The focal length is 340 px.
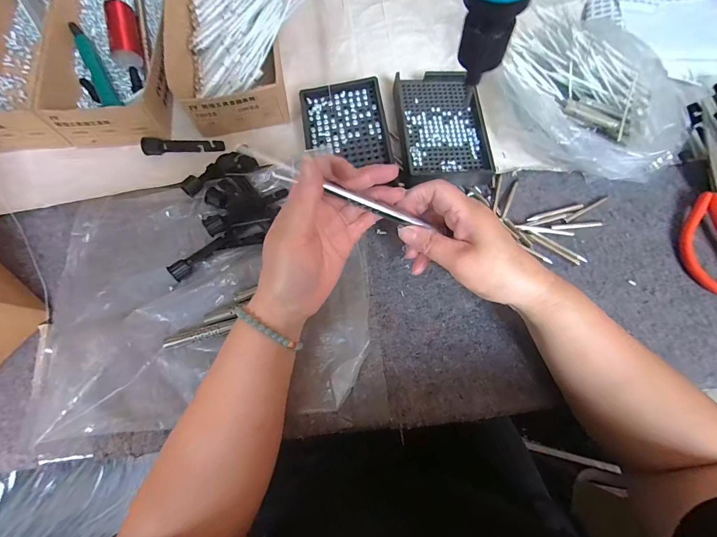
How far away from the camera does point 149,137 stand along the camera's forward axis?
0.366m

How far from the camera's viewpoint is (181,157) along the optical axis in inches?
14.82

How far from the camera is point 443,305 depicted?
1.070 ft

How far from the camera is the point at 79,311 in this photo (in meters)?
0.317

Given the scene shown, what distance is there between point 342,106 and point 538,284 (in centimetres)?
27.6

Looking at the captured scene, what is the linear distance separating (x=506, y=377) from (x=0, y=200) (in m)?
0.540

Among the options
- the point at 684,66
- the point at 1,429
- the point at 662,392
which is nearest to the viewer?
the point at 662,392

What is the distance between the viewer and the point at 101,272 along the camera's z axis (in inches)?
13.07

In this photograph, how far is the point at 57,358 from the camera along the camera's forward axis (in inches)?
11.37

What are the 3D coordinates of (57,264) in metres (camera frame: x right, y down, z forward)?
(-0.296, -0.004, 0.335)

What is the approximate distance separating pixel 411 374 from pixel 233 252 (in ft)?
0.683

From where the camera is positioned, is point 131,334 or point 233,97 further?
point 233,97

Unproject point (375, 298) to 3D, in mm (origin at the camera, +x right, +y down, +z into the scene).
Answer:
(16, 29, 328)

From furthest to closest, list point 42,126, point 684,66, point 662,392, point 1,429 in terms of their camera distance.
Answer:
point 684,66
point 42,126
point 1,429
point 662,392

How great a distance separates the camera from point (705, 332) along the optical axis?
324 millimetres

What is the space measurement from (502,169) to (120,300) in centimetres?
40.8

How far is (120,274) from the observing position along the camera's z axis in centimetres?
33.2

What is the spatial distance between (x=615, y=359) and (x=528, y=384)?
7.6 cm

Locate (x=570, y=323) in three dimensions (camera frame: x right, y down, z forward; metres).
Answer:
(0.159, 0.041, 0.255)

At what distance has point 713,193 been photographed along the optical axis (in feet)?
1.126

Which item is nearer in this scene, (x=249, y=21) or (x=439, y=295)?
(x=439, y=295)

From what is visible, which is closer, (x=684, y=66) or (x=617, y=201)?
(x=617, y=201)

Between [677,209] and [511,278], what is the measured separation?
25.5 cm
